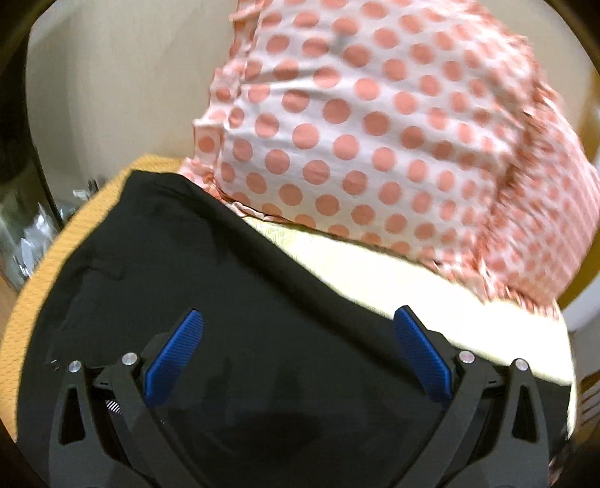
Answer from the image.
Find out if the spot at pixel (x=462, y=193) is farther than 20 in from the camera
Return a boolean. false
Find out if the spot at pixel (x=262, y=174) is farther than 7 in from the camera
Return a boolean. true
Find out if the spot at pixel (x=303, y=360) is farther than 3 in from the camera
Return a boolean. true
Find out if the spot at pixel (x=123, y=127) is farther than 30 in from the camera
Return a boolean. false
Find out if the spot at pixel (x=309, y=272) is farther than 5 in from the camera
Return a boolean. true
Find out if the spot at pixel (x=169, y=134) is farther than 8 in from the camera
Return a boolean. true
